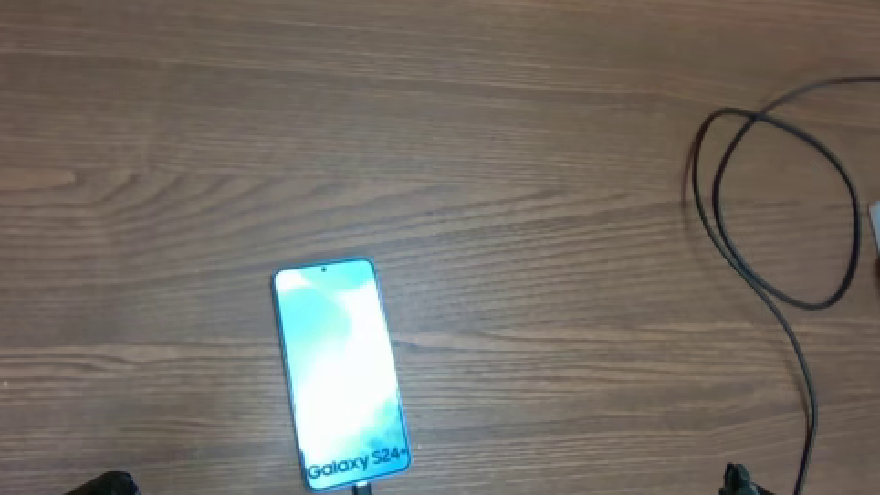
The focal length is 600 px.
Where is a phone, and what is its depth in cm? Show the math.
Pixel: (329, 304)
Opposite edges: (320, 263), (360, 481)
Span in pixels = sqrt((360 - 320)^2 + (481 - 263)^2) = 222 px
True span: about 15.6 cm
Depth = focal length * true span / span in pixels = 600 * 15.6 / 222 = 42.2 cm
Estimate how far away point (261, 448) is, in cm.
40.6
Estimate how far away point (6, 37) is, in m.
0.42
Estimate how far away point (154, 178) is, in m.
0.42
